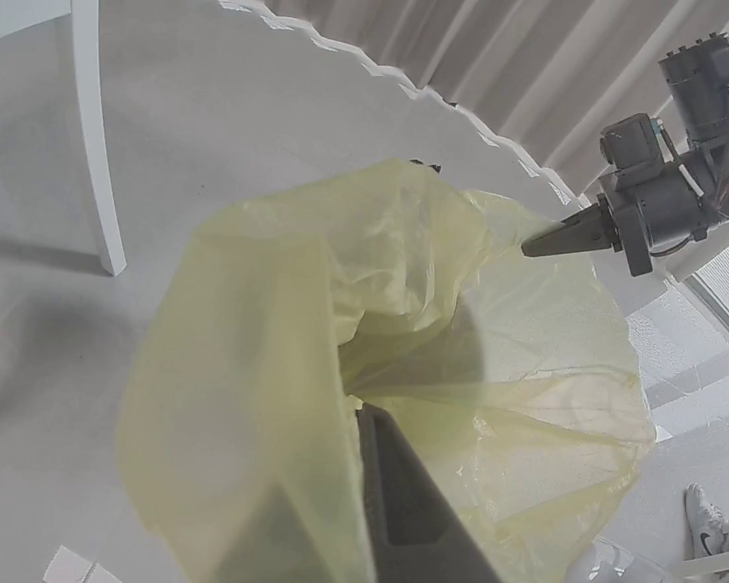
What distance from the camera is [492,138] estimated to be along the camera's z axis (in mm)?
1236

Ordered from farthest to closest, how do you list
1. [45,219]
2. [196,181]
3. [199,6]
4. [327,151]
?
1. [199,6]
2. [327,151]
3. [196,181]
4. [45,219]

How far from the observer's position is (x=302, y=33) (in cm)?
107.8

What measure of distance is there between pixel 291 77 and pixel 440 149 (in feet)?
1.677

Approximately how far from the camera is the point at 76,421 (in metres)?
0.316

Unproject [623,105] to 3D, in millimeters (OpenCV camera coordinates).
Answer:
(998, -654, 983)

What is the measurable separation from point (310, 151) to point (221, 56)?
1.493 ft

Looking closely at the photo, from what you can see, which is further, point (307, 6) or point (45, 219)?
point (307, 6)

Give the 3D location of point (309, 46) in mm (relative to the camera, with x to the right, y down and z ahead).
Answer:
(-195, -889, 1039)

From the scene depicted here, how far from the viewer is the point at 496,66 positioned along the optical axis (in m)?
1.072

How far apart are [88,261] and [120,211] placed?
0.340 feet

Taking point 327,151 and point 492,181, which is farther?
point 492,181

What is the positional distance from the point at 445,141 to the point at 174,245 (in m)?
0.904

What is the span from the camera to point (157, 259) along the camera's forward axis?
17.90 inches

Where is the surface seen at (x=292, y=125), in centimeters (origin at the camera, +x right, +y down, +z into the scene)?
(-17.1, -39.6, 74.8)

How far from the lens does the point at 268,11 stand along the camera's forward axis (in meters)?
1.042

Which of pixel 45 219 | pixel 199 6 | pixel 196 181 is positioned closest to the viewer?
pixel 45 219

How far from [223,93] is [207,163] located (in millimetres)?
276

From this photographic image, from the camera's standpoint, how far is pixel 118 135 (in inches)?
20.28

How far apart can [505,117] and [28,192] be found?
1.451 m

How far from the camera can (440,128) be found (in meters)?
1.080

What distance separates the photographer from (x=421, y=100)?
1.147m

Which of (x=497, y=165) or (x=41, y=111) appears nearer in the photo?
(x=41, y=111)
